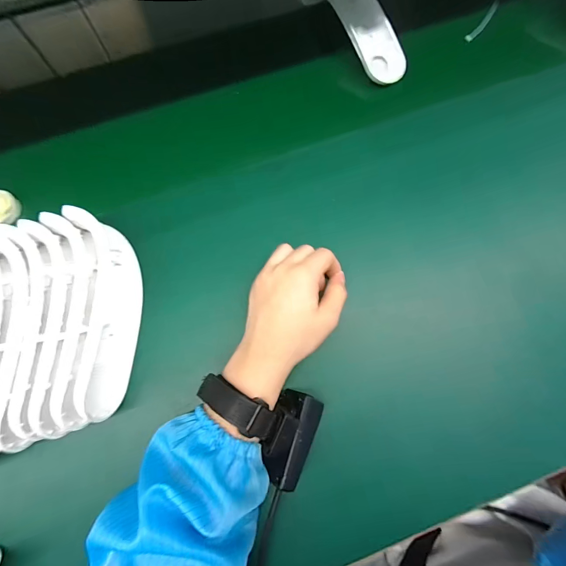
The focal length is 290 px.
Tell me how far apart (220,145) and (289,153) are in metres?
0.116

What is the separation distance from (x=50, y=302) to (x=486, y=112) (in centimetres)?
57.9

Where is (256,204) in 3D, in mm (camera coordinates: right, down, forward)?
(-46, -140, 508)

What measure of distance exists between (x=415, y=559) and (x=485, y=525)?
8.3 centimetres

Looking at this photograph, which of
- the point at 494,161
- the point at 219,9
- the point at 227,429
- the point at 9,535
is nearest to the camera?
the point at 227,429

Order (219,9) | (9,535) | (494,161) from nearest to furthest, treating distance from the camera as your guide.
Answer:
(9,535) → (494,161) → (219,9)

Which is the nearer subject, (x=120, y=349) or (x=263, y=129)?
(x=120, y=349)

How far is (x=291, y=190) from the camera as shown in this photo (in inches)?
19.85

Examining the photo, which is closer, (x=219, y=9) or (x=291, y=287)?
(x=291, y=287)

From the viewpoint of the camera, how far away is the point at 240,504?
19.3 centimetres

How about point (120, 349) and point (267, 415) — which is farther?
point (120, 349)

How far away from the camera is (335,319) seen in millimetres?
263

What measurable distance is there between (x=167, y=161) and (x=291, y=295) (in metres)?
0.335

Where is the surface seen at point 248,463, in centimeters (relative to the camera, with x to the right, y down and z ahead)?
(-2.5, 12.9, 21.7)

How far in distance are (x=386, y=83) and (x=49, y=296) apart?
46.9 centimetres

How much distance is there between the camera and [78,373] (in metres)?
0.243

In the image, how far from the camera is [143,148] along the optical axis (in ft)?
1.382

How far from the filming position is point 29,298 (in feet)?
0.843

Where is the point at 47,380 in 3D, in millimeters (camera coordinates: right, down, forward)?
(-194, 79, 240)

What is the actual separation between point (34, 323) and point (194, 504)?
19.8cm

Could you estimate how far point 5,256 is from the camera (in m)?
0.266

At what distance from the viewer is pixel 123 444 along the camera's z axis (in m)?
0.282

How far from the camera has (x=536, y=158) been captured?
16.26 inches
